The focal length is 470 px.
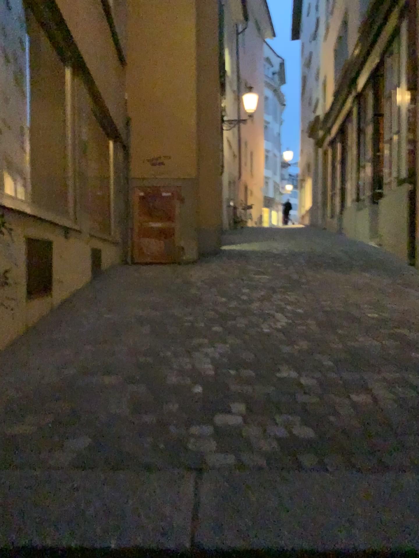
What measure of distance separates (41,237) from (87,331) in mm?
711

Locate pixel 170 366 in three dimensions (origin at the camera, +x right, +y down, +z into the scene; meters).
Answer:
(-0.20, 0.50, 2.49)

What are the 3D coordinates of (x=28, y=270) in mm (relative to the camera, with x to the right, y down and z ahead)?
(-1137, -16, 2947)

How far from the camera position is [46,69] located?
416cm

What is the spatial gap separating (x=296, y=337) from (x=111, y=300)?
186 centimetres

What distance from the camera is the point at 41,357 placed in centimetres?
262

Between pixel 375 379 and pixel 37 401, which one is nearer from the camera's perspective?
pixel 37 401

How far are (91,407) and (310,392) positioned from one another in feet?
3.17

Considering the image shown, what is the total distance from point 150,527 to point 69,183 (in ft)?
13.4

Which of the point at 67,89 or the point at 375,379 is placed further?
the point at 67,89

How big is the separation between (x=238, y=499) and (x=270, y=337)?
178 centimetres

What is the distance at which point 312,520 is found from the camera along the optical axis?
1193 millimetres

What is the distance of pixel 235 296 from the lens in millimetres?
4559

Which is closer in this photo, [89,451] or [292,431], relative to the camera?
[89,451]

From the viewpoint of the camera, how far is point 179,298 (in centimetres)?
442

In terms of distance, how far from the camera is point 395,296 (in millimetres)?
4594

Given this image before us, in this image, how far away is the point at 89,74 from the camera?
15.1ft

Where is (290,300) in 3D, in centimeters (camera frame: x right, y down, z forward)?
(76, 26, 434)

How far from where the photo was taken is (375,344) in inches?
114

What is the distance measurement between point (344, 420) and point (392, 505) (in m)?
0.57

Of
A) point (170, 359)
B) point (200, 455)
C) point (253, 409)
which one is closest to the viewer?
point (200, 455)

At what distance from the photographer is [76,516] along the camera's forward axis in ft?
4.00

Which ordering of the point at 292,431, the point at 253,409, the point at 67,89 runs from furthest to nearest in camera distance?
1. the point at 67,89
2. the point at 253,409
3. the point at 292,431
